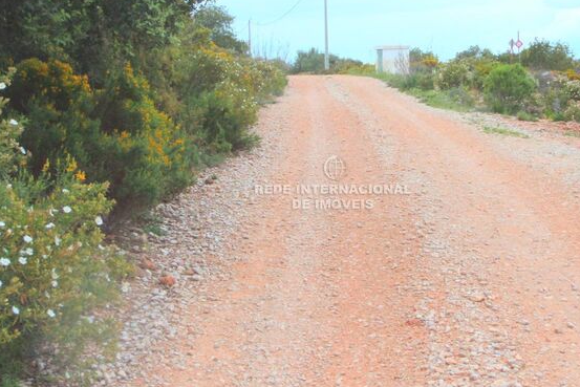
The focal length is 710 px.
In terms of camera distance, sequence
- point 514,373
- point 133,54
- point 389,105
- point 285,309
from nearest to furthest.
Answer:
point 514,373 < point 285,309 < point 133,54 < point 389,105

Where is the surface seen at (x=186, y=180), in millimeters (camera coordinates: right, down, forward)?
(-1065, -131, 7408)

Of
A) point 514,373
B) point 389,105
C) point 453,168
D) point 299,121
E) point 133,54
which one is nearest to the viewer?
point 514,373

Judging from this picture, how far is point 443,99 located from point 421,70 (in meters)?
7.80

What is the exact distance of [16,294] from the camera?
150 inches

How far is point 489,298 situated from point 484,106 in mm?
12402

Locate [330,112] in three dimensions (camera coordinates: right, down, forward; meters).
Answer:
(0.92, -1.81, 15.92)

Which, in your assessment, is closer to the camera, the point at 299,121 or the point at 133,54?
the point at 133,54

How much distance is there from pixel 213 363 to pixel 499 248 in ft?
10.2

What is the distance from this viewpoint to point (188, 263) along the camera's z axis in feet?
21.7

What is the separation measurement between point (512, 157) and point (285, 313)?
19.9ft

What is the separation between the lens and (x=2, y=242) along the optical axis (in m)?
3.78

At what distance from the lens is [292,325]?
5.40 m

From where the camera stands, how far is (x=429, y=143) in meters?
11.7

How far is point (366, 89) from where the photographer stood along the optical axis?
919 inches

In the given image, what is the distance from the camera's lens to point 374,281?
614cm

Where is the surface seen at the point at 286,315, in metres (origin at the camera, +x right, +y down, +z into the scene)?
(-0.02, 0.95, 5.58)

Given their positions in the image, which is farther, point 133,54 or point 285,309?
point 133,54

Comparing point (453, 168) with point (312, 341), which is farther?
point (453, 168)

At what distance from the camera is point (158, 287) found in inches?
240

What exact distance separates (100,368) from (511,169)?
6739 millimetres

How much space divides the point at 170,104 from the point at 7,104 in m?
3.70

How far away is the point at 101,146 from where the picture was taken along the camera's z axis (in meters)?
6.00
